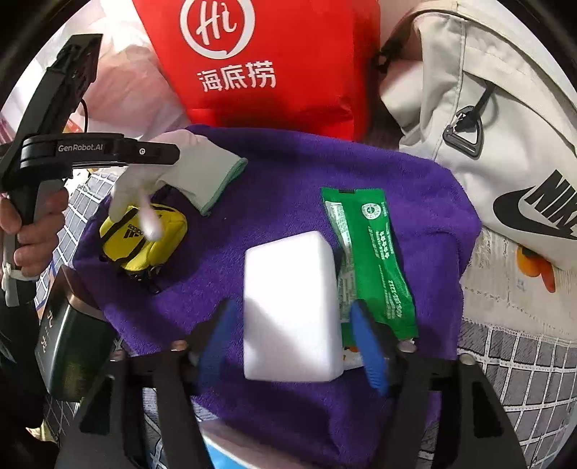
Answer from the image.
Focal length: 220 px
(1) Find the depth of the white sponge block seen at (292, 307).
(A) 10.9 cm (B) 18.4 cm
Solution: (A)
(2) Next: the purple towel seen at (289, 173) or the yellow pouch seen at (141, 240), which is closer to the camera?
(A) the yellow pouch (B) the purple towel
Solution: (A)
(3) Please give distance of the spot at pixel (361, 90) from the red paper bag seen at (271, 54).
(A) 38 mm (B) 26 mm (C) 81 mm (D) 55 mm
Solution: (C)
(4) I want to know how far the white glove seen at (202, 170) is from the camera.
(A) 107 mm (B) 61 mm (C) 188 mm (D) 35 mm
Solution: (C)
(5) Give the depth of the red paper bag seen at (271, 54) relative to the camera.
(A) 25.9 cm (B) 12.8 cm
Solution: (B)
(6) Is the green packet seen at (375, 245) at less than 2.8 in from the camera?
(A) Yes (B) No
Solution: (B)
